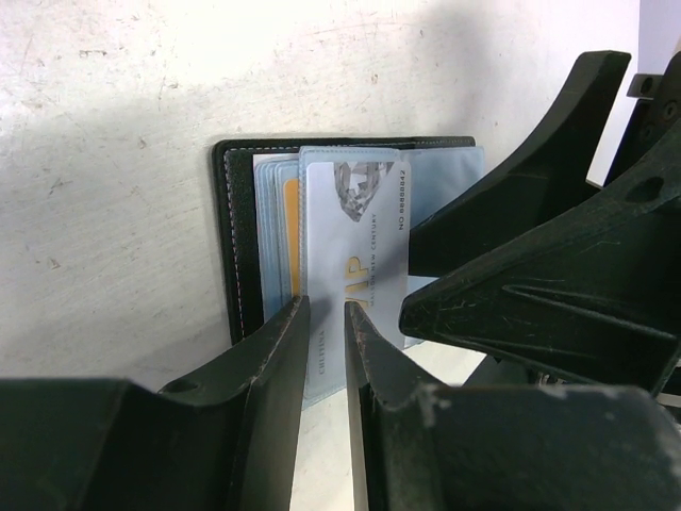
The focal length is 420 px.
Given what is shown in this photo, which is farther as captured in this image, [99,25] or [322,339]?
[322,339]

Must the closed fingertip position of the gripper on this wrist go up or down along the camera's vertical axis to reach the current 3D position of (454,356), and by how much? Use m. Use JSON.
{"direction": "down", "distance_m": 0.042}

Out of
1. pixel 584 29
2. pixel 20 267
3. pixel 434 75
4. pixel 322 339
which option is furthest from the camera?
pixel 584 29

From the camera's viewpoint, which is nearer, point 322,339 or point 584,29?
point 322,339

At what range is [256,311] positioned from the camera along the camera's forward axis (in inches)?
5.71

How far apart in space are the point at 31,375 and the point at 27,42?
0.081 metres

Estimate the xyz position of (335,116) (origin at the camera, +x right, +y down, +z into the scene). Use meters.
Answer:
(-0.001, -0.057, 0.167)

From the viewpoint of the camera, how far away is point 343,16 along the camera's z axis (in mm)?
164

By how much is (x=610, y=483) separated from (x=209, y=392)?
0.188ft

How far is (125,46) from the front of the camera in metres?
0.112

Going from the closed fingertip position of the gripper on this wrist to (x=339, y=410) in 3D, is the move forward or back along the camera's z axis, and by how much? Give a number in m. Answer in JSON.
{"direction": "forward", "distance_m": 0.039}

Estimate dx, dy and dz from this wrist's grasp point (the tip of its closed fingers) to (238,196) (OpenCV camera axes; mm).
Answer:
(-27, -38, -15)

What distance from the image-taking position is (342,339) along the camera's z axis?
169mm

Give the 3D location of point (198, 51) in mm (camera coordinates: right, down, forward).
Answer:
(-42, -63, 126)

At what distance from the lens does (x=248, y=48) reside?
137 millimetres

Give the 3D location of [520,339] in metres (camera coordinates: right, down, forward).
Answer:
(0.060, 0.026, 0.138)

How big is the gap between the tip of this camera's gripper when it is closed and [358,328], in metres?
0.039

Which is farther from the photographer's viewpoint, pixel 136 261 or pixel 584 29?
pixel 584 29

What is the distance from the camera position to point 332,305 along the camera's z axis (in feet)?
0.532

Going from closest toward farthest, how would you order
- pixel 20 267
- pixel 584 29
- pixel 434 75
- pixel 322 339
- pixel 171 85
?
pixel 20 267
pixel 171 85
pixel 322 339
pixel 434 75
pixel 584 29

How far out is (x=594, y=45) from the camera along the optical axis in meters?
0.374

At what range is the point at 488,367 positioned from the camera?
0.299m

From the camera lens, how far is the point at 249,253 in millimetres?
139

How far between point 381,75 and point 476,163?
0.071 metres

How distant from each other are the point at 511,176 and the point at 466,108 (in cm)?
8.0

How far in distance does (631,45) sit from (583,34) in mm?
166
